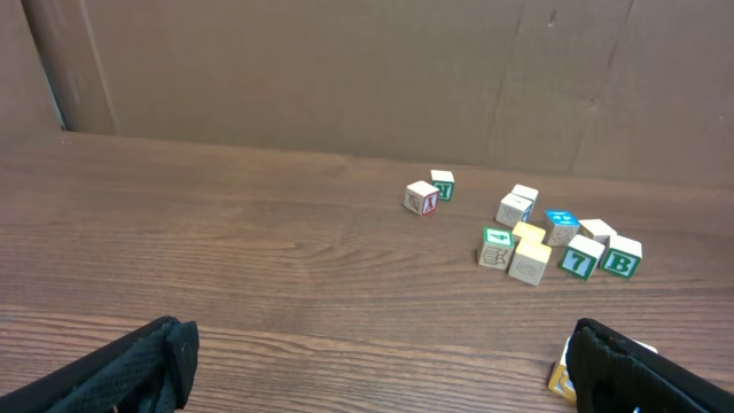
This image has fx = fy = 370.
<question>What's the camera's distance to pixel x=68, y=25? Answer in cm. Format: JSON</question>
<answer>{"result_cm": 56.9}</answer>
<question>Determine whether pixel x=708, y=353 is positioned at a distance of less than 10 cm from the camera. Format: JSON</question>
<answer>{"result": false}</answer>
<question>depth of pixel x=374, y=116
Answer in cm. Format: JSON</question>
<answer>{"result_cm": 59.6}</answer>
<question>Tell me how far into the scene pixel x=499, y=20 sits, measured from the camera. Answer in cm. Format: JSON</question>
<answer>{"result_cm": 51.1}</answer>
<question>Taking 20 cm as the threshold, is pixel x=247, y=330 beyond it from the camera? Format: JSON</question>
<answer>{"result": true}</answer>
